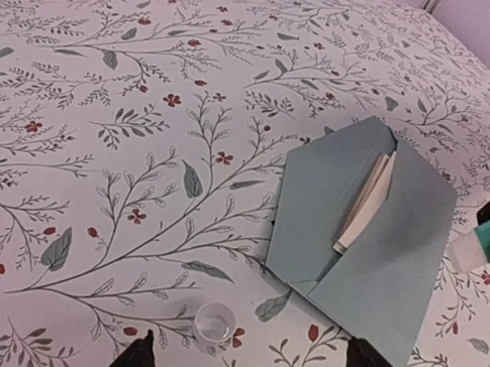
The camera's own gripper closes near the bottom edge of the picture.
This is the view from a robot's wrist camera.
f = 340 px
Which side of the fingers is the teal envelope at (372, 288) on, and how far over, in cm? Leave out the unit. Count right as positive.
Answer: 8.7
